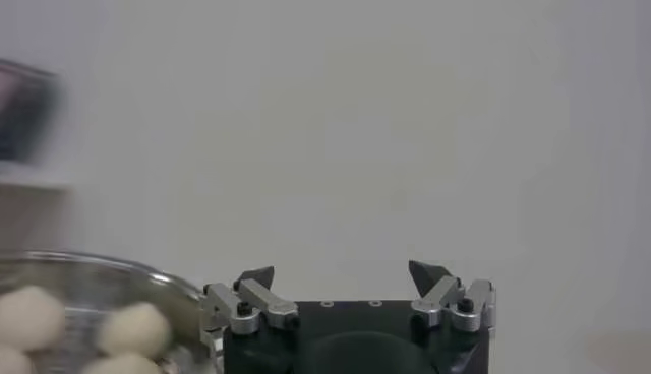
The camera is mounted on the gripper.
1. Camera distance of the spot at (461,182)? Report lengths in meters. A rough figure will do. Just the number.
0.51
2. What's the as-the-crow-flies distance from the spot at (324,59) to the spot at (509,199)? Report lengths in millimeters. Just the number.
412
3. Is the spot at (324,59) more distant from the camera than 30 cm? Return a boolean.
True
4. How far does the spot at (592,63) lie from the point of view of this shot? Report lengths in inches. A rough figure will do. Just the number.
19
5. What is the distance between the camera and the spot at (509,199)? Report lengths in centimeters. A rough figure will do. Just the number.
49
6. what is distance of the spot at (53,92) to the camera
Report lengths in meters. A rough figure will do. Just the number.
0.94
